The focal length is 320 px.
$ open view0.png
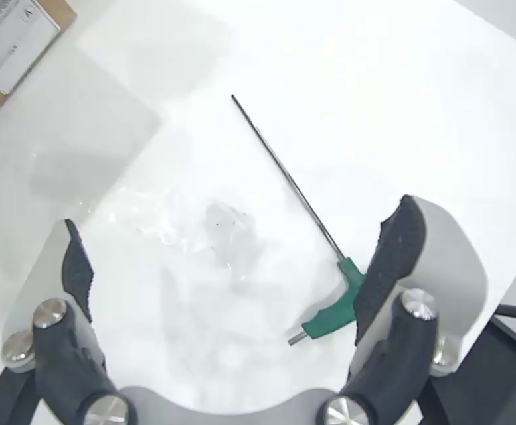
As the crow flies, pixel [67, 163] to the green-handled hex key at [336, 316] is 0.238 metres.
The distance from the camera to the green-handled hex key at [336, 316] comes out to 0.219 metres.
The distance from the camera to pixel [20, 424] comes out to 0.069 metres.
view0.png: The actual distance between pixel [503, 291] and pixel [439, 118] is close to 0.137 metres.
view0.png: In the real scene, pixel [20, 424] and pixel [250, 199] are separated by 0.189 metres, point to point.
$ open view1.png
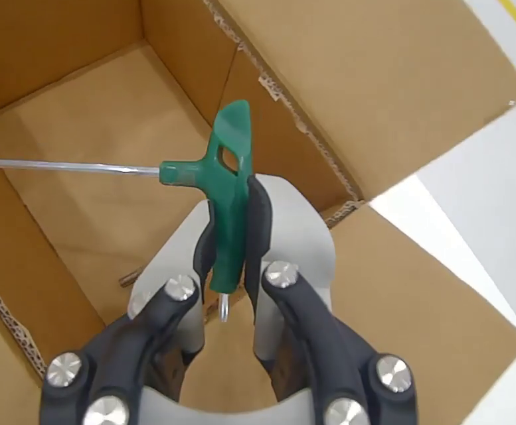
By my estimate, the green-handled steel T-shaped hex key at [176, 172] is 0.126 metres from the camera.
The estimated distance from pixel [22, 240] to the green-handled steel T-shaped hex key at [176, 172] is 0.215 metres.
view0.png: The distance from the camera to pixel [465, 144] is 0.245 metres.
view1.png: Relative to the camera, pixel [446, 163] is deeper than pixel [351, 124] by 1.075 metres.
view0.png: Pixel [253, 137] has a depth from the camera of 0.247 metres.
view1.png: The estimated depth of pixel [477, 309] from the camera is 0.187 metres.
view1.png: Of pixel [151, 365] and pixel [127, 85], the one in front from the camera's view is pixel [151, 365].
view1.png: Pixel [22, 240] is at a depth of 0.254 metres.
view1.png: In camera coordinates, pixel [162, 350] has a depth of 0.073 metres.
